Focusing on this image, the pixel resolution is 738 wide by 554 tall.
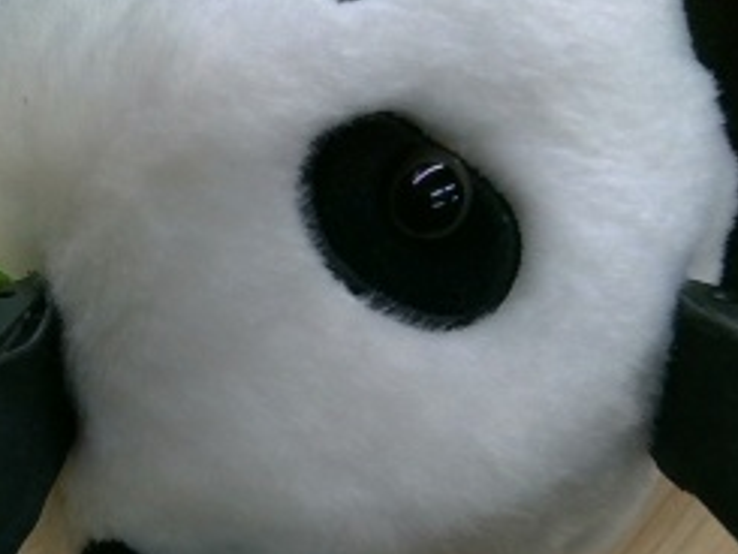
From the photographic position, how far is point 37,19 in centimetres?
8.8

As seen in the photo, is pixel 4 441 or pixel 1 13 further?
pixel 1 13

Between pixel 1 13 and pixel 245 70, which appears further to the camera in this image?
pixel 1 13

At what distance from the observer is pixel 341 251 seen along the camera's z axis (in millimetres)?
67

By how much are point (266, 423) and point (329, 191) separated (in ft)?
0.084

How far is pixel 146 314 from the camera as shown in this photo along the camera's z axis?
0.067 metres

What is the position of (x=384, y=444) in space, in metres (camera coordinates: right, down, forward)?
(0.001, 0.018, 0.072)

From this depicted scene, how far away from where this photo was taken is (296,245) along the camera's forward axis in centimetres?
6.5

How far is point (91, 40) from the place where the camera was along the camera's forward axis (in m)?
0.079

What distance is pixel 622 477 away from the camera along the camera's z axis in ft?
0.264

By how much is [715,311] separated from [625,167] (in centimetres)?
1.9

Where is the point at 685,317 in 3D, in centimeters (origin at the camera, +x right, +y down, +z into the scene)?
(3.6, 0.5, 8.0)

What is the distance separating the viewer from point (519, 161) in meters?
0.076

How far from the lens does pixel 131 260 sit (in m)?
0.068

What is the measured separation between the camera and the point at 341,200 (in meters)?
0.067

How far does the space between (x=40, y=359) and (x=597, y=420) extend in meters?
0.065

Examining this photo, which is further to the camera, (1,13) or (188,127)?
(1,13)

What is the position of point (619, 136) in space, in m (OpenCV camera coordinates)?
(0.029, -0.016, 0.081)

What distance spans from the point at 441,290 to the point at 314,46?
2.9 cm

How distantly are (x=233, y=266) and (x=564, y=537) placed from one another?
5.3 cm
